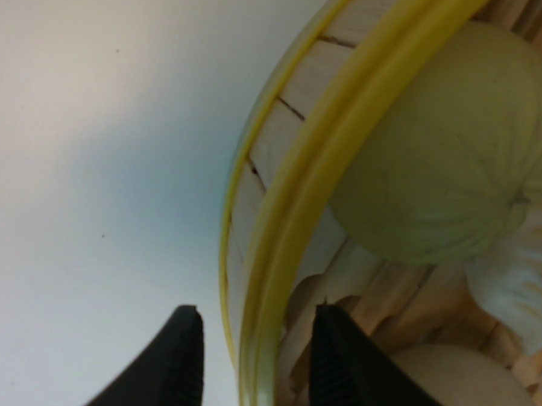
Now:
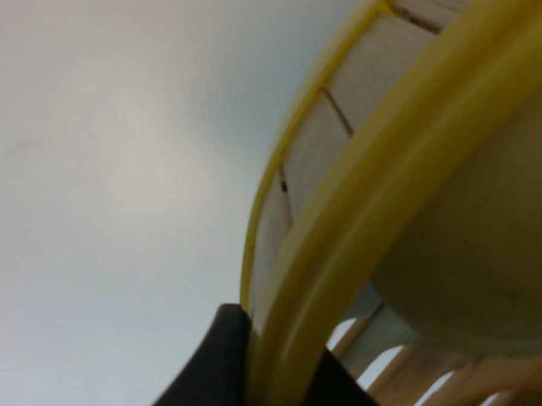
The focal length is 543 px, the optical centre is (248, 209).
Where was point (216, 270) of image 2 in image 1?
[127, 296]
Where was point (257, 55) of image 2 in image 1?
out of view
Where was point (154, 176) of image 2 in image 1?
[28, 142]
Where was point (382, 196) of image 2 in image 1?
moved
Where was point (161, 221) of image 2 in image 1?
[40, 217]
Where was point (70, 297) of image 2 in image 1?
out of view
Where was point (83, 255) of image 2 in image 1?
out of view
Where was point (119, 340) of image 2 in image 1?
out of view
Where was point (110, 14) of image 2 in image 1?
out of view
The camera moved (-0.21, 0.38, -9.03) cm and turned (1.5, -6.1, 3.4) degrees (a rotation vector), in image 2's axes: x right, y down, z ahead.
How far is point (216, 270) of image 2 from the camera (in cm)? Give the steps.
Match in image 1: (127, 296)
Lens distortion: small
Corrected for the turn = (127, 296) rotated by (-1.5, 6.1, -3.4) degrees = (192, 314)
Parallax in y = 314 − 270 = 44 px
Pixels from centre = 314 − 209 = 105 px
Depth = (focal length × move down − pixels from centre × move ahead) ÷ parallax = (543 × 0.38 − 105 × (-9.03)) ÷ 44 = (206.34 − (-948.15)) ÷ 44 = 1154.49 ÷ 44 = 26.2 cm
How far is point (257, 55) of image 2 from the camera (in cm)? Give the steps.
Match in image 1: out of view, so can't triangulate
Estimated depth ≈ 22.7 cm
